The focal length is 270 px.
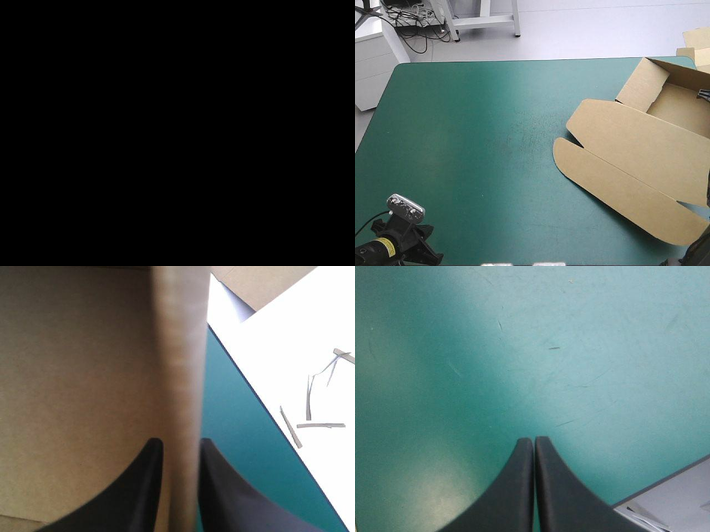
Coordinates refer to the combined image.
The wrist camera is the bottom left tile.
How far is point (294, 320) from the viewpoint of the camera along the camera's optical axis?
14.87 inches

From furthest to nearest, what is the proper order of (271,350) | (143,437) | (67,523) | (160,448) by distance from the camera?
(271,350) → (143,437) → (160,448) → (67,523)

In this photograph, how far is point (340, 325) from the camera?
1.253ft

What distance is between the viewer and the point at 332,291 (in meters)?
0.380

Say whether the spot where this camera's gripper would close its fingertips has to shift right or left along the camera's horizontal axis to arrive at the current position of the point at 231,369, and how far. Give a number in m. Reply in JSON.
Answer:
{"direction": "right", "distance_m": 0.050}

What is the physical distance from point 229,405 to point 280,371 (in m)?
0.155

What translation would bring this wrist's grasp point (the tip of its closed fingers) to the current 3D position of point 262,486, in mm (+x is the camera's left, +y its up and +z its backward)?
(-81, -64, -142)

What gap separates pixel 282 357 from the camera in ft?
1.235

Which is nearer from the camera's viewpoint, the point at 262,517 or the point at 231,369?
the point at 262,517

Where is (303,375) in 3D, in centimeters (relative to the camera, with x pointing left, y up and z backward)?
(-17.3, 1.5, -37.9)

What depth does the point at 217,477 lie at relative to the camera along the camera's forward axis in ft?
0.285

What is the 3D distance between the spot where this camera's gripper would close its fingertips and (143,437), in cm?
7.1

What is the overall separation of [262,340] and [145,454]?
0.313 m

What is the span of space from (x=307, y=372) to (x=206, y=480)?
1.098 ft

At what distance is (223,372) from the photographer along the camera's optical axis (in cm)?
25.5

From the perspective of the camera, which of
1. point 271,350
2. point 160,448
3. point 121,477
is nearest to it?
point 121,477

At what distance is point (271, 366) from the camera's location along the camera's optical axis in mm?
375

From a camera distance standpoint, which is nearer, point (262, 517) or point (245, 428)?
point (262, 517)

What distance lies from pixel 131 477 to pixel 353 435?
39.8cm

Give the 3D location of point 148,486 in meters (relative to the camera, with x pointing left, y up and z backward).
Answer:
(0.009, -0.030, -0.081)

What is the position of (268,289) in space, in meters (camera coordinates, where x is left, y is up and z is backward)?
(-0.124, 0.130, -0.375)

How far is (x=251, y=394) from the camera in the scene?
0.851ft

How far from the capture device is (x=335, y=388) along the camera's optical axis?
15.07 inches

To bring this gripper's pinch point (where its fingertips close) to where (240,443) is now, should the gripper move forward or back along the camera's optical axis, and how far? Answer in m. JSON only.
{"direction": "forward", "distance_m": 0.138}

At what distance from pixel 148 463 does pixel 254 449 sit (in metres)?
0.191

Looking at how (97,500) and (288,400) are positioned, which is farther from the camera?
(288,400)

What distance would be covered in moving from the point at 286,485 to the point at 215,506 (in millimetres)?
221
